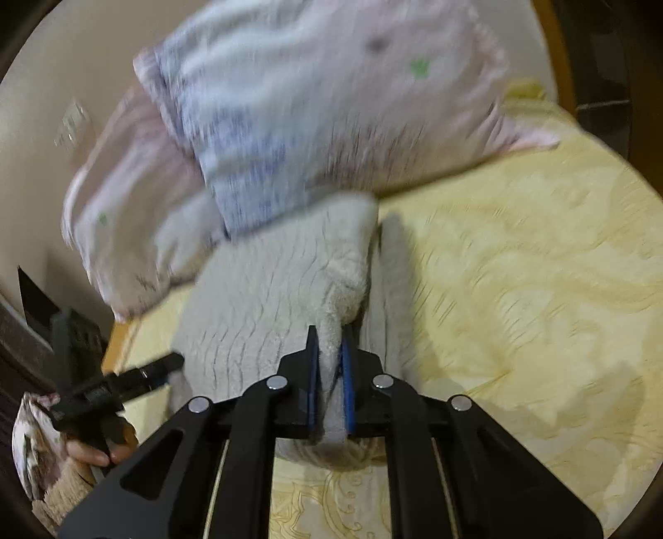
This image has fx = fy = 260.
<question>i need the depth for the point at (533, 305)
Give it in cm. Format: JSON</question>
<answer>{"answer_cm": 13.4}</answer>
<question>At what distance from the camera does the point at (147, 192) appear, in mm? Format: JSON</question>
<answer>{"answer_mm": 311}</answer>
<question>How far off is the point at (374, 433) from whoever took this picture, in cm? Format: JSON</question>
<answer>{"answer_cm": 6.5}</answer>
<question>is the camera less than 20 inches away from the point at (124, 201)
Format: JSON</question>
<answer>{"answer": true}</answer>
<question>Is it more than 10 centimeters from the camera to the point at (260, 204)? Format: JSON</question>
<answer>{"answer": true}</answer>
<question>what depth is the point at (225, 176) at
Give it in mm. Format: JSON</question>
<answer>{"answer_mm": 287}</answer>
